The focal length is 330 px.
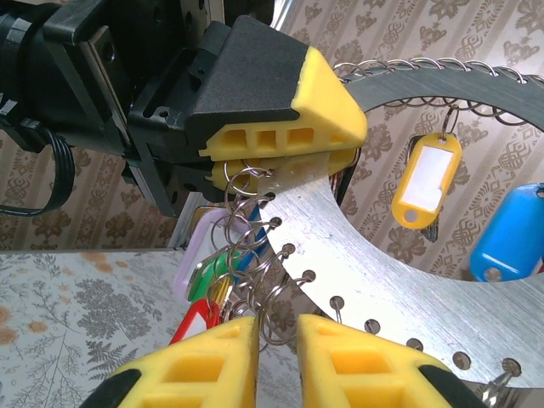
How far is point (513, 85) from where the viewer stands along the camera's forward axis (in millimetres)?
141

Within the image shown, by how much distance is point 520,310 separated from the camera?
89 mm

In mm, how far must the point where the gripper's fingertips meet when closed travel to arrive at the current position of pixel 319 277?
20

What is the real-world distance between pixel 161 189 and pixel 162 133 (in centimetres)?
3.5

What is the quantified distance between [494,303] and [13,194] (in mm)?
725

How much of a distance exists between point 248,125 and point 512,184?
1.751ft

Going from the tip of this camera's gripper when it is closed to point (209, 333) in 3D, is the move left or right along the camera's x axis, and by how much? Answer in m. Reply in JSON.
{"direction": "left", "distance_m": 0.017}

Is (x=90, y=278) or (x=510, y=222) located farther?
(x=90, y=278)

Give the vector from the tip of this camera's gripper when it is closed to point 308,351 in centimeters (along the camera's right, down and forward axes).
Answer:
(0.6, -0.4, -2.3)

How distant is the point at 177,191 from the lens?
0.495 feet

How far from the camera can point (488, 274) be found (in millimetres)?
140

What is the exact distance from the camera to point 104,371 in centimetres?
43.0

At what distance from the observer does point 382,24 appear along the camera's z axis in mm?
643

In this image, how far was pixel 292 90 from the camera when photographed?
0.115 m

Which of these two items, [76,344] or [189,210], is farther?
[189,210]

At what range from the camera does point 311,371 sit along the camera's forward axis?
0.212 feet

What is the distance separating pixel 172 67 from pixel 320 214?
7.7 cm

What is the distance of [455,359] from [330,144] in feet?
0.264

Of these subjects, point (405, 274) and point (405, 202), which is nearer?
point (405, 274)

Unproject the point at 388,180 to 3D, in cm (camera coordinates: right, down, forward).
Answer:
(21.0, -4.3, 61.3)

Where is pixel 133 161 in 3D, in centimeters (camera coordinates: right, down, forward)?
(-5.5, -1.6, 13.0)

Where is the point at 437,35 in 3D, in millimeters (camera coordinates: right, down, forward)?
(287, -297, 579)

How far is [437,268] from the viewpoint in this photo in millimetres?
549

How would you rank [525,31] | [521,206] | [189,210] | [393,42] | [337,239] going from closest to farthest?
[337,239], [521,206], [525,31], [393,42], [189,210]

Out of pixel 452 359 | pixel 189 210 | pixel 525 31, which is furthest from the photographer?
pixel 189 210

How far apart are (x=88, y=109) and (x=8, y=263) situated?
568 mm

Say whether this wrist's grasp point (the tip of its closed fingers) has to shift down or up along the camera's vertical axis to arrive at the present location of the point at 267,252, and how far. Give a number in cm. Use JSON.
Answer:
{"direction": "up", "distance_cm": 1.9}
